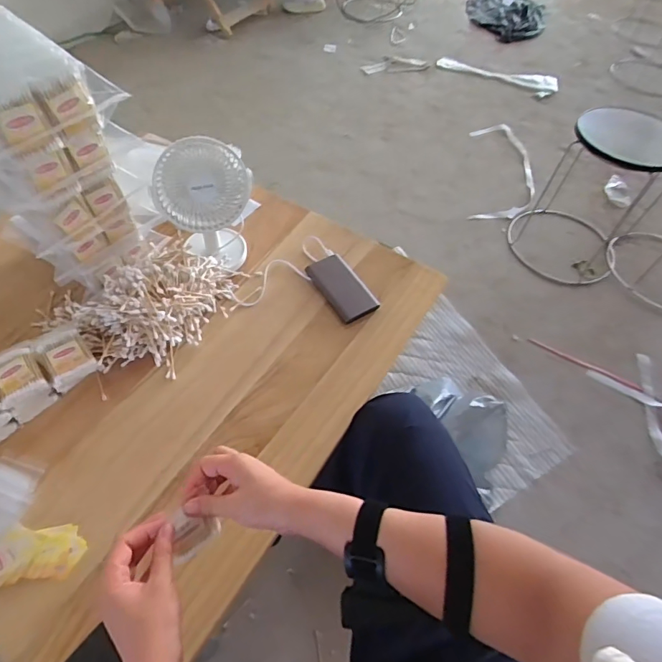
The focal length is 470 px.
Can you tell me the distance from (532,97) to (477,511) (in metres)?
2.165

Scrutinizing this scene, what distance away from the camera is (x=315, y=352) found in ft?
2.354

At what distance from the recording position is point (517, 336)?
135.7cm

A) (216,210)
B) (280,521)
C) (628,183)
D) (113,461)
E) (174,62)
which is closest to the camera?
(280,521)

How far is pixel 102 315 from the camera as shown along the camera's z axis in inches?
25.87

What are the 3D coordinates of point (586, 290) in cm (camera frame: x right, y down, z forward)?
(72.2, -11.7, 135.6)

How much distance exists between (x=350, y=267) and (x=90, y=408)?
46.9cm

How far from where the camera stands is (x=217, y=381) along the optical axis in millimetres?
685

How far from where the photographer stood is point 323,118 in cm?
194.7

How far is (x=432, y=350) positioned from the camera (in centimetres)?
133.8

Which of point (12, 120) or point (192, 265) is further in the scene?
point (192, 265)

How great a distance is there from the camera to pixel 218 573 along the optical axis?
555 millimetres

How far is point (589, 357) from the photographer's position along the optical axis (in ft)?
4.343

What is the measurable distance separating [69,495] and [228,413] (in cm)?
22.0

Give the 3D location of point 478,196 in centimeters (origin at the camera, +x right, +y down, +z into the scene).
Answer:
(55.4, -50.9, 176.6)

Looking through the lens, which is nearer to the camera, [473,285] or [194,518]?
[194,518]

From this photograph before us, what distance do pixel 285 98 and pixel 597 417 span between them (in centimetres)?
174.0

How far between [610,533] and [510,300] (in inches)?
24.60

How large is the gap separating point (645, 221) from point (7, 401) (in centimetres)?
180.4

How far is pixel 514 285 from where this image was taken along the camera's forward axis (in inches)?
54.47

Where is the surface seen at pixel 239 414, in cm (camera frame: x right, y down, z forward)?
(-13.1, 11.8, 65.8)

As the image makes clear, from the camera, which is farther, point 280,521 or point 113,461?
point 113,461

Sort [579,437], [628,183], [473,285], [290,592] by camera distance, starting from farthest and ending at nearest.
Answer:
[628,183] → [473,285] → [579,437] → [290,592]
